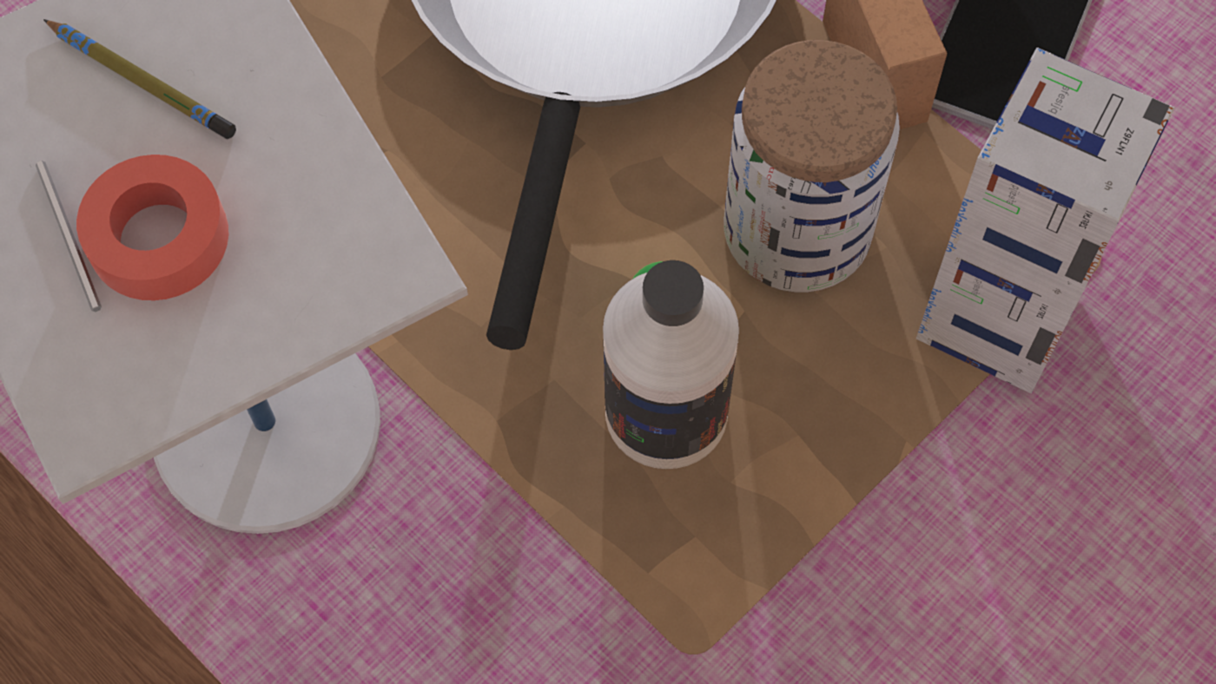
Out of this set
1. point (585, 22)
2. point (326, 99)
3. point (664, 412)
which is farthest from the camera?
point (585, 22)

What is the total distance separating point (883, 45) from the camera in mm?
1055

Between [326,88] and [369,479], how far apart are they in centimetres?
29.0

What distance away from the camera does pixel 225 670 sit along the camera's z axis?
0.98 meters

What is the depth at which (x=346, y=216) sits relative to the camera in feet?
2.57

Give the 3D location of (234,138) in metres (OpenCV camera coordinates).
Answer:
(-0.162, -0.088, 0.799)

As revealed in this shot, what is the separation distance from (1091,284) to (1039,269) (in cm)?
16.0

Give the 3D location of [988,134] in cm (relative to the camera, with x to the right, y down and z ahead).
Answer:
(23.0, -12.6, 111.9)

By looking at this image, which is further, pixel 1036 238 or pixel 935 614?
pixel 935 614

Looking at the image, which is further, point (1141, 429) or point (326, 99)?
point (1141, 429)

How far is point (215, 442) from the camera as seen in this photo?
3.382 feet

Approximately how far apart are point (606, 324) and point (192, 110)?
24.7 cm

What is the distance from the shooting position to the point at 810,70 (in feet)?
3.19

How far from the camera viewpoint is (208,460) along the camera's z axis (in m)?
1.03

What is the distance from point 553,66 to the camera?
1135 mm

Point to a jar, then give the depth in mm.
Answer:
(809, 164), 947 mm

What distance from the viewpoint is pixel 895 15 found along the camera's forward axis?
106.3cm

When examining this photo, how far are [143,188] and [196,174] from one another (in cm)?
2.3
